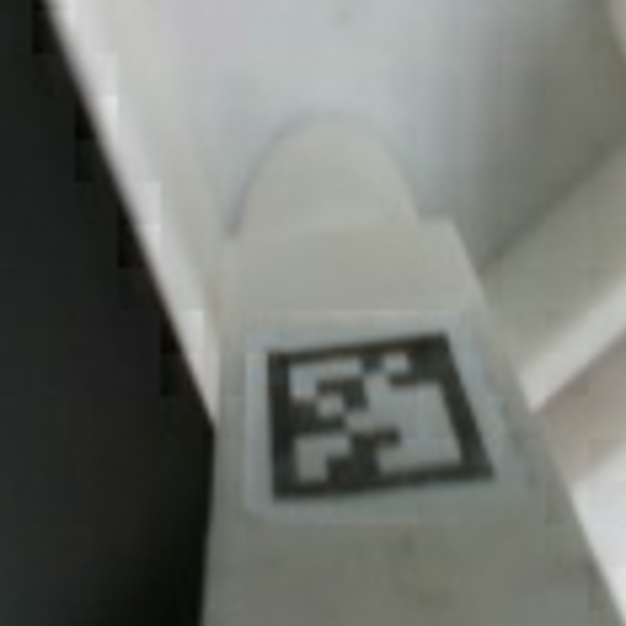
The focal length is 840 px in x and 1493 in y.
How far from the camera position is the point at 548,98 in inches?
5.41

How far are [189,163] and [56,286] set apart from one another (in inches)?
1.08

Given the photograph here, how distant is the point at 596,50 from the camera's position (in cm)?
13.6

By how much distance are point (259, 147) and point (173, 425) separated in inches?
1.28

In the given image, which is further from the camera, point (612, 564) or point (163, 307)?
point (163, 307)

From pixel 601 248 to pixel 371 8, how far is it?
0.140 feet

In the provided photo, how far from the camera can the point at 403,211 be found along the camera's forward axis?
0.141 m

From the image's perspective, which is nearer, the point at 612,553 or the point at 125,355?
the point at 612,553

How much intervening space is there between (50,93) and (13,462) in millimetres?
38

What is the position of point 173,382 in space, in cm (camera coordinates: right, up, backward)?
(-2.4, -0.7, -14.7)

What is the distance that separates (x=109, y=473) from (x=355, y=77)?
0.193 ft

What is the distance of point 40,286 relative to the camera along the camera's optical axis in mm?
144

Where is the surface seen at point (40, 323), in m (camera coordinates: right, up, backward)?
(-0.046, -0.001, -0.145)

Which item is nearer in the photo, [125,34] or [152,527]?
[125,34]

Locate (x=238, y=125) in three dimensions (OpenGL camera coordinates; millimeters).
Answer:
(-12, 17, -138)

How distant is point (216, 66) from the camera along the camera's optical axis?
0.136 metres

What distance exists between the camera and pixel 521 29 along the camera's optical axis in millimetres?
135

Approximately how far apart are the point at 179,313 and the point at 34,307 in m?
0.040

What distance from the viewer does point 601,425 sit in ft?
0.396

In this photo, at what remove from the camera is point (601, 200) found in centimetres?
13.8

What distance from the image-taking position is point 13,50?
0.445 feet
